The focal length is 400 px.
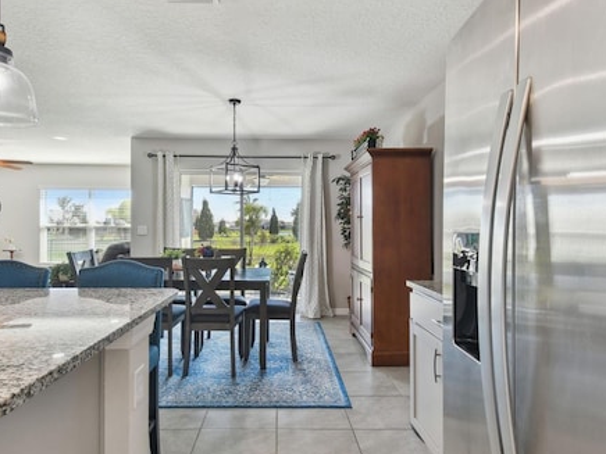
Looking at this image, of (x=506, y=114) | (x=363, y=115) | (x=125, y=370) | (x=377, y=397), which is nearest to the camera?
(x=506, y=114)

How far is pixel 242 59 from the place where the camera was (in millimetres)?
2966

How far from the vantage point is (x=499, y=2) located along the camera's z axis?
1.05 meters

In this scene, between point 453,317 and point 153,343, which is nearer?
point 453,317

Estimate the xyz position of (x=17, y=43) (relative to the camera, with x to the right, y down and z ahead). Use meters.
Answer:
(-1.97, -1.26, 2.66)

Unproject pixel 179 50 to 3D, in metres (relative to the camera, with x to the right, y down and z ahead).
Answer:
(-0.88, -1.25, 2.81)

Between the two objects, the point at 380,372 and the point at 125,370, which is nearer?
the point at 125,370

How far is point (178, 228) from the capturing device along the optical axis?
18.2 ft

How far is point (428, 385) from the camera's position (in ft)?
7.35

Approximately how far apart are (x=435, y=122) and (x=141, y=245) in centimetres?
402

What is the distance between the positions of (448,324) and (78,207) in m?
8.29

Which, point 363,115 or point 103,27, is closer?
point 103,27

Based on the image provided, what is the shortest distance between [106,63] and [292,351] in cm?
288

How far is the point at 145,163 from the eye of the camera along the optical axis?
550 cm

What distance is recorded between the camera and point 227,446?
7.47 feet

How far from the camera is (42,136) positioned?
545cm

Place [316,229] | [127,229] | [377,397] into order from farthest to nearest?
[127,229] > [316,229] > [377,397]

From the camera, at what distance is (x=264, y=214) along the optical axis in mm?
5925

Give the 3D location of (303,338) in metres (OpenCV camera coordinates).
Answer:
(-0.01, 1.25, 4.54)

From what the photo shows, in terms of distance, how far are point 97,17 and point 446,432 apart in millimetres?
2760

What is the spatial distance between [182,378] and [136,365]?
2.12 meters

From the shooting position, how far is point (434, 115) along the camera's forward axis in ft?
12.4

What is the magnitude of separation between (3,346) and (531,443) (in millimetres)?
1205
